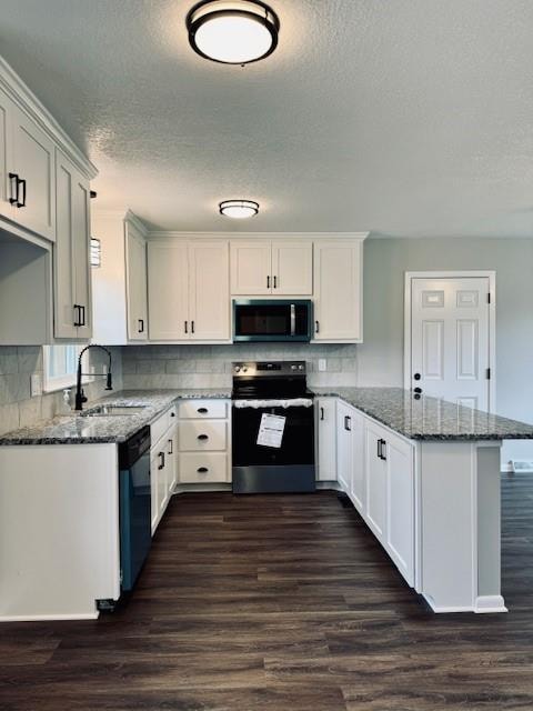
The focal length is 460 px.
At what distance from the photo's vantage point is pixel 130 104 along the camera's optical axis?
200 centimetres

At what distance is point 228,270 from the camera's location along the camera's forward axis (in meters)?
4.32

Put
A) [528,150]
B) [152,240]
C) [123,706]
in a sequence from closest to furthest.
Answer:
1. [123,706]
2. [528,150]
3. [152,240]

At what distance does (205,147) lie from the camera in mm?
2420

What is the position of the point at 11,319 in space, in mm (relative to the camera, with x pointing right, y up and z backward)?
(-1205, 171, -2193)

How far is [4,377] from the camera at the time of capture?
237cm

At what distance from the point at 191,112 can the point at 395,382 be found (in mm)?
3337

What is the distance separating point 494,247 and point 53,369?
4.17 m

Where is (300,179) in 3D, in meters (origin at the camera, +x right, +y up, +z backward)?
(0.21, 1.10, -2.90)

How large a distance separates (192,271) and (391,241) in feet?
6.54

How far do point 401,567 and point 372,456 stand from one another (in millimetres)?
719

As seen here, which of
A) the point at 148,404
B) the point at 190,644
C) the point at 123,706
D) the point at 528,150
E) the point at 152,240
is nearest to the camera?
the point at 123,706

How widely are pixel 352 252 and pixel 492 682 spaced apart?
343 cm

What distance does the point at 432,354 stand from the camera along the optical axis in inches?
182

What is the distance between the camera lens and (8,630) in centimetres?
211

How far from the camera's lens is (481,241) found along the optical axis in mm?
4637

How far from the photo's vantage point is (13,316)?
220 cm

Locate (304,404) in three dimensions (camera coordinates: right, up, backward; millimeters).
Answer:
(331, -426, -4004)

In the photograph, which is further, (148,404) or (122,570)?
(148,404)

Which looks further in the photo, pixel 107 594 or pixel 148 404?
pixel 148 404

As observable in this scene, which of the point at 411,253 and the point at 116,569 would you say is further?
the point at 411,253

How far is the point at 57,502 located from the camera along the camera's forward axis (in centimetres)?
221

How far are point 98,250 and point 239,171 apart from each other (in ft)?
3.92
